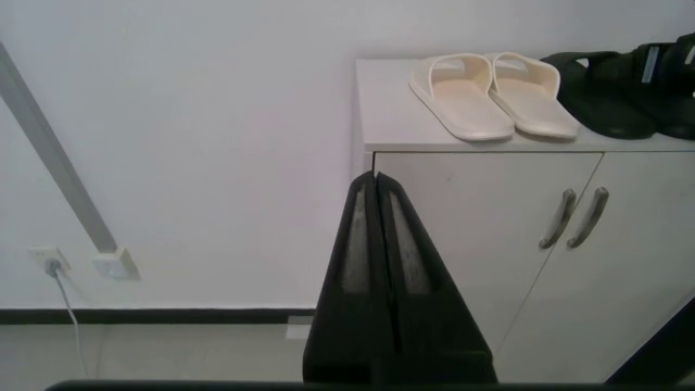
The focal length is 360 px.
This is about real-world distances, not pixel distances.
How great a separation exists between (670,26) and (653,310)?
0.397m

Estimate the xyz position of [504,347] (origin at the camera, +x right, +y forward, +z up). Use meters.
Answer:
(0.243, 0.526, -0.225)

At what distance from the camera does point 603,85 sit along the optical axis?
36.9 cm

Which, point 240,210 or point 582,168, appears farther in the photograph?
point 240,210

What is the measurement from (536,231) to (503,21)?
293 millimetres

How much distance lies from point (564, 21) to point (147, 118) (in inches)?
24.06

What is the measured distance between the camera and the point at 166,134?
0.542 m

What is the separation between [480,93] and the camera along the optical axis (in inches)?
13.76

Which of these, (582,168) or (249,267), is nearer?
(582,168)

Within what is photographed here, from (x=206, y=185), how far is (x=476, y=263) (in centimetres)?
44.4

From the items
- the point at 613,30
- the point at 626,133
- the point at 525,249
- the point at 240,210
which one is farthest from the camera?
the point at 240,210

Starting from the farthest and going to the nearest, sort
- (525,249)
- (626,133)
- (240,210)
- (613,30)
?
(240,210), (613,30), (525,249), (626,133)

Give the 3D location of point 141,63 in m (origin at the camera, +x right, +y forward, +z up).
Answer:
(-0.275, 0.478, 0.184)

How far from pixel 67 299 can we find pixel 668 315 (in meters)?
1.107

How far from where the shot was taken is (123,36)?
0.457 meters

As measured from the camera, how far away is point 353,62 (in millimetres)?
488

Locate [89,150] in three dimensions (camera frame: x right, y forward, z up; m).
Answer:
(-0.403, 0.555, 0.076)

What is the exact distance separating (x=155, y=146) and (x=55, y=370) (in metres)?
0.598

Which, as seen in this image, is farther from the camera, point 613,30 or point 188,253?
point 188,253

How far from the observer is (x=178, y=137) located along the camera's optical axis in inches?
21.49

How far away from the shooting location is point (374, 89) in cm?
38.5

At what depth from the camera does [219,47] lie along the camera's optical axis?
47.0 cm

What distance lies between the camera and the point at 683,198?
351 millimetres
